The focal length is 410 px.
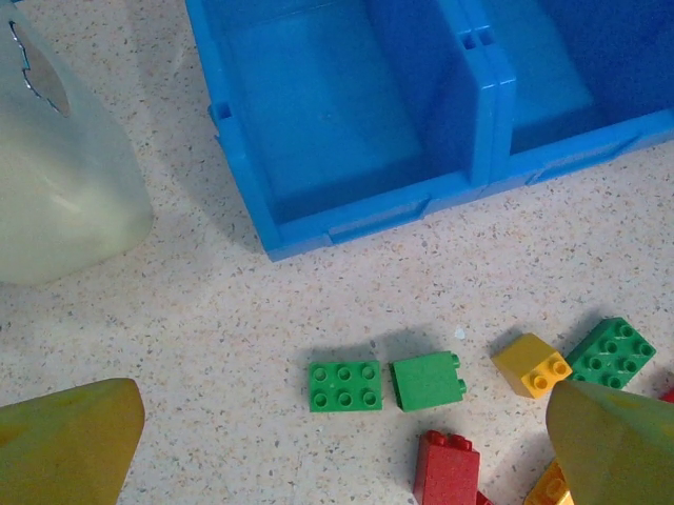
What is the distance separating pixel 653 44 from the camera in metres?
0.286

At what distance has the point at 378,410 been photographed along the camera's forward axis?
285 millimetres

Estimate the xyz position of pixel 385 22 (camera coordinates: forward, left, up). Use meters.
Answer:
(0.329, -0.040, 0.185)

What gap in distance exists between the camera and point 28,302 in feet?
1.010

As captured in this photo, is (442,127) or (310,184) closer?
(442,127)

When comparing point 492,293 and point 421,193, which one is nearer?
point 421,193

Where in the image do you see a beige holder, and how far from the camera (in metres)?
(63, 179), 0.216 metres

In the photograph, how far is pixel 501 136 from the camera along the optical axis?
0.246 m

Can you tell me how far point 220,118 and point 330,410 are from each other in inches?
7.56

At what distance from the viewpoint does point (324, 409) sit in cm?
26.8

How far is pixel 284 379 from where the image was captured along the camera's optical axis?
0.291 meters

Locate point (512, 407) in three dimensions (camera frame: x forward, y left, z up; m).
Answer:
(0.284, -0.122, -0.109)

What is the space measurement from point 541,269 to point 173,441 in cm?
29.5

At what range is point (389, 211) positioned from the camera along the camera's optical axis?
0.882 ft

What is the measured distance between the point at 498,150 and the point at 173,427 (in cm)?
28.6

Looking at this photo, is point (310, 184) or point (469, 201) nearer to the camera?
point (469, 201)

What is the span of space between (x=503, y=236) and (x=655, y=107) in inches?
5.46

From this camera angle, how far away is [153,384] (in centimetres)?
29.2
